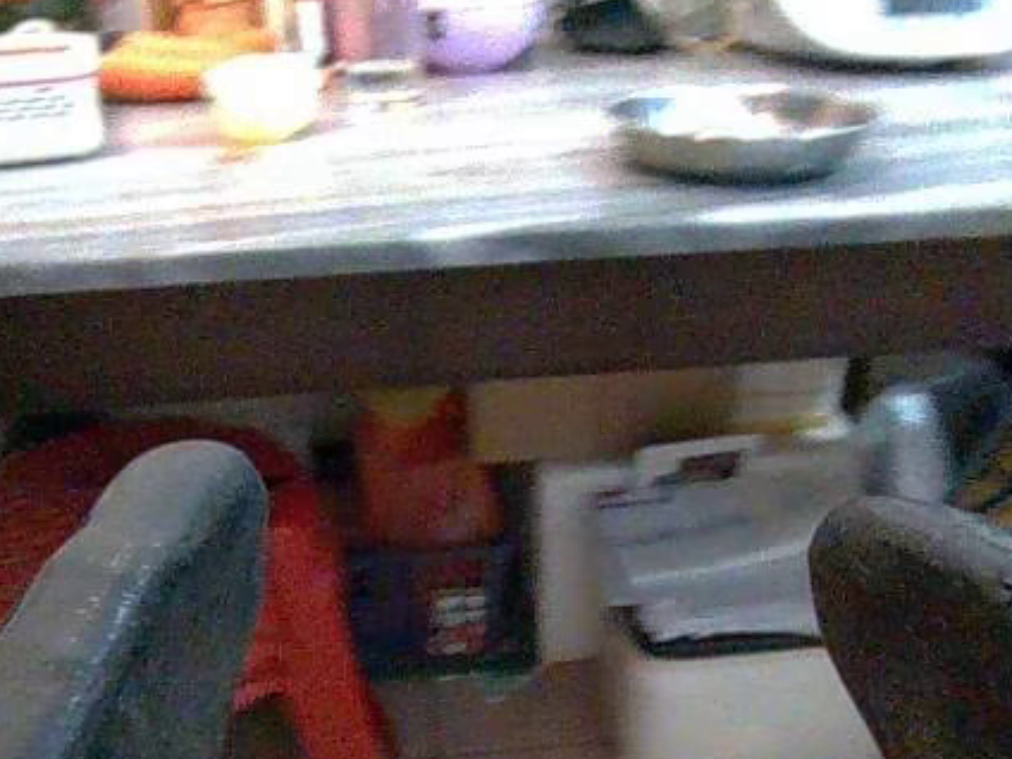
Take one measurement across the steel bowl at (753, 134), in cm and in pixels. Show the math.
True span: about 12.9 cm
Endpoints: (616, 134), (862, 134)
Span in pixels = 862 - 616 = 246 px
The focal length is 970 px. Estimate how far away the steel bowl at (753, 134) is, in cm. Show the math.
Distance from the camera = focal length * true span / span in pixels = 970 * 12.9 / 246 = 50.9 cm
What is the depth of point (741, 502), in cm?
101.1
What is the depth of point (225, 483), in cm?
8.9
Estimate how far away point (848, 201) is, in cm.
48.5
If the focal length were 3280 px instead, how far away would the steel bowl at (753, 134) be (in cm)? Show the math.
Distance from the camera = focal length * true span / span in pixels = 3280 * 12.9 / 246 = 172.0 cm
